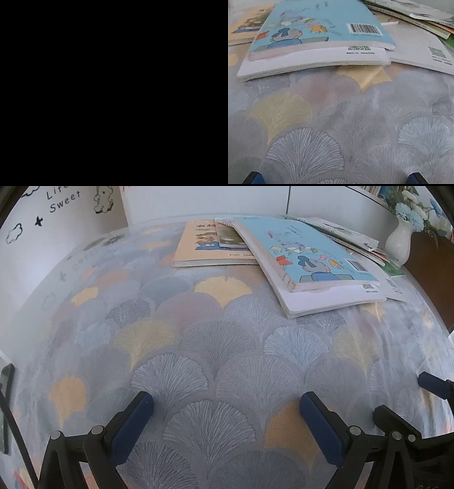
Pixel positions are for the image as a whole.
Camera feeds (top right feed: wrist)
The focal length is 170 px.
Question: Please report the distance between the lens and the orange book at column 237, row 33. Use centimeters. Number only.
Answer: 24.6

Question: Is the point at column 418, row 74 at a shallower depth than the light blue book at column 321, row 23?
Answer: yes

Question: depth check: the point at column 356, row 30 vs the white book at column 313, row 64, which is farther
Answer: point at column 356, row 30

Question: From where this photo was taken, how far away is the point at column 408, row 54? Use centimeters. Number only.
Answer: 18.9

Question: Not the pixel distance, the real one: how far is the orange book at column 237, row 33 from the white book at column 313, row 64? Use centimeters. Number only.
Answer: 19.5

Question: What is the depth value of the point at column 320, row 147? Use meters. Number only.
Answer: 0.110

